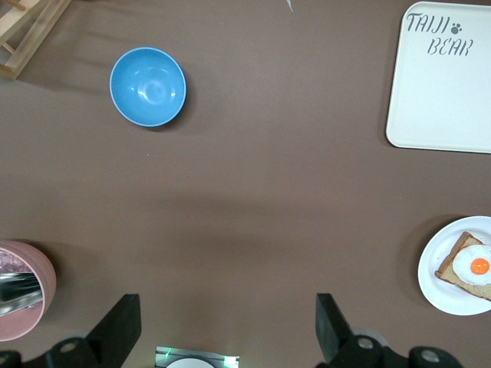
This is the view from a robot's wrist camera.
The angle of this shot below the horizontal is 80°.
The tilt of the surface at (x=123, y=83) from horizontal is 46°.
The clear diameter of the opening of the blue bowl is 4.9 inches.
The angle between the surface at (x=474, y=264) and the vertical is 82°.
